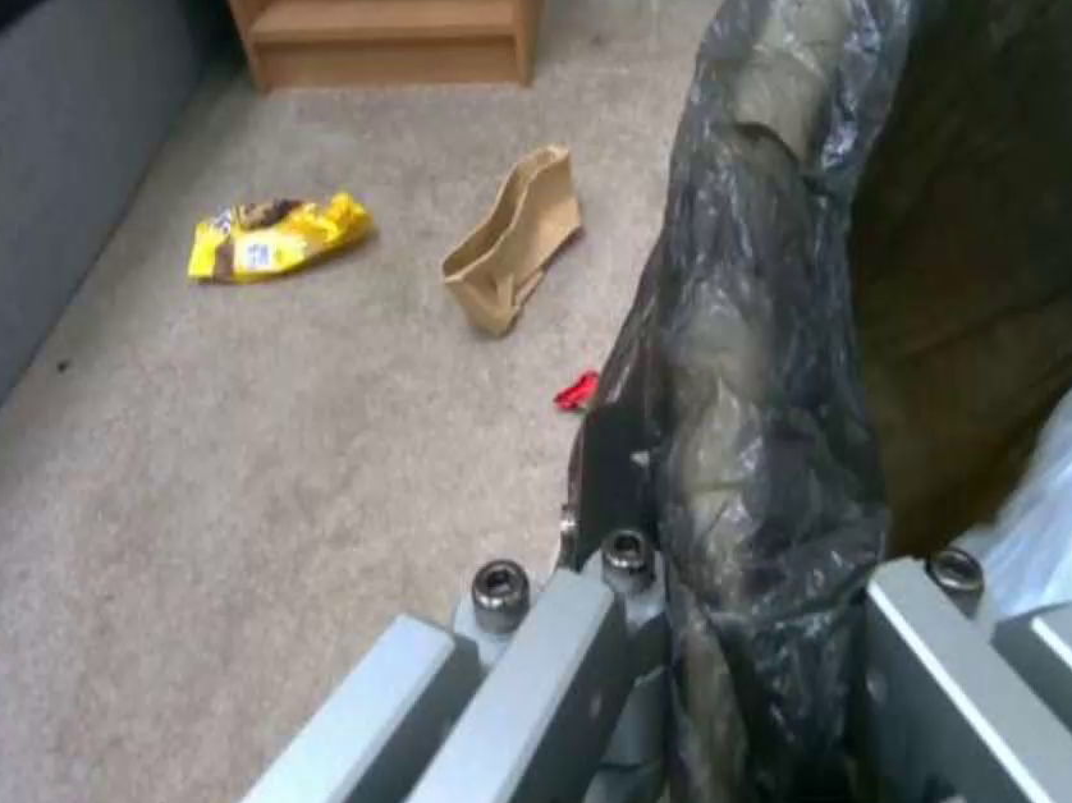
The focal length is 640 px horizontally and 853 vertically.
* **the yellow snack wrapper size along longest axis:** 18.8 centimeters
